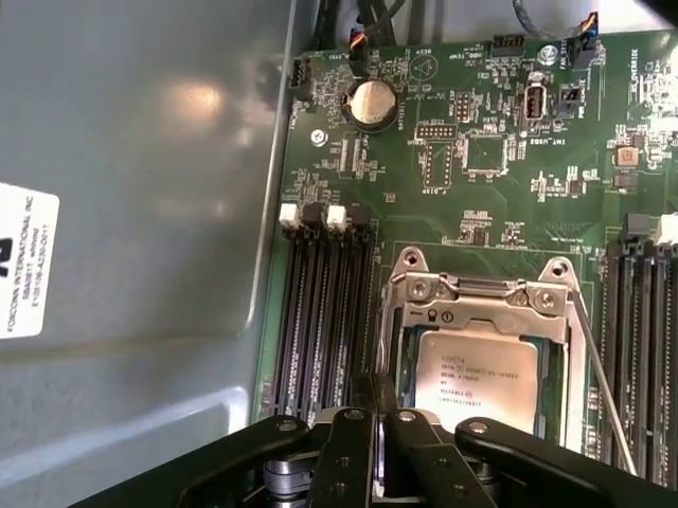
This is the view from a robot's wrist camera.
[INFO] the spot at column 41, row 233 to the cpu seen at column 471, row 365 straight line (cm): 14
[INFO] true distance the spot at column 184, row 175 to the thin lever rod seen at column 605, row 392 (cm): 16
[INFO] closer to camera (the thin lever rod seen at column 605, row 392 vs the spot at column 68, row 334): spot at column 68, row 334
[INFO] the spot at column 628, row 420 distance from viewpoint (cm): 14
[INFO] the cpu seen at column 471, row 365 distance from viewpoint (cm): 15
